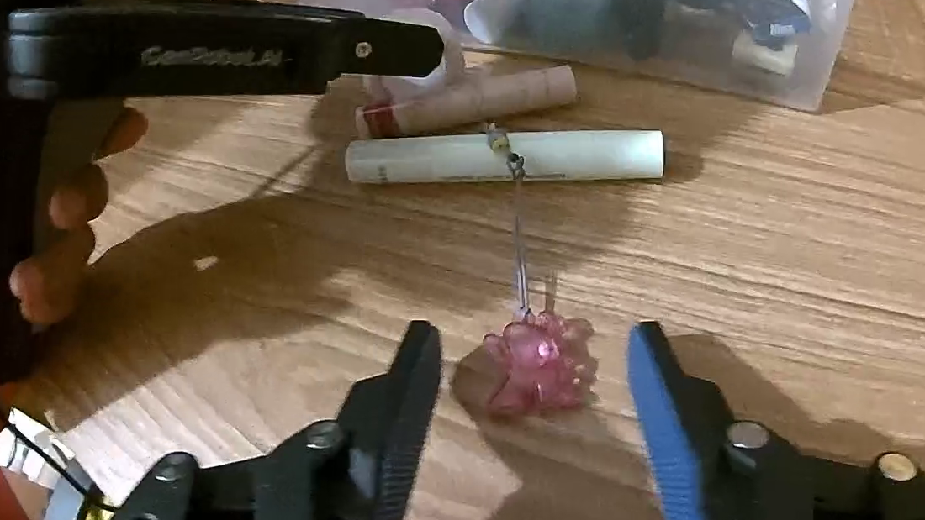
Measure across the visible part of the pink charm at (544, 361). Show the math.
True size ≈ 2.4 cm
Edges: (499, 364), (593, 359)
Size in pixels = sqrt((593 - 499)^2 + (364 - 359)^2) = 94 px
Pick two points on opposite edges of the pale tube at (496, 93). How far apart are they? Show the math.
True size ≈ 8.4 cm
Edges: (356, 123), (575, 77)
Size in pixels = sqrt((575 - 356)^2 + (123 - 77)^2) = 224 px
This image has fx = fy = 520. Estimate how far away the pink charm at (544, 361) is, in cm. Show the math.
Depth = focal length * true size / size in pixels = 520 * 2.4 / 94 = 13.3 cm
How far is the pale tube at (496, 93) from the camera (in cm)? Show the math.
Depth = focal length * true size / size in pixels = 520 * 8.4 / 224 = 19.5 cm
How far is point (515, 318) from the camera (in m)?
0.140
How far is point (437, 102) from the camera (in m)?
0.187
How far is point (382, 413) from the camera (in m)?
0.082
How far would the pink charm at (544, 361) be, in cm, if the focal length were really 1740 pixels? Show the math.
Depth = focal length * true size / size in pixels = 1740 * 2.4 / 94 = 44.4 cm
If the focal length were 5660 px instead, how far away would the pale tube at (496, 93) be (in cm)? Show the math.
Depth = focal length * true size / size in pixels = 5660 * 8.4 / 224 = 212.2 cm
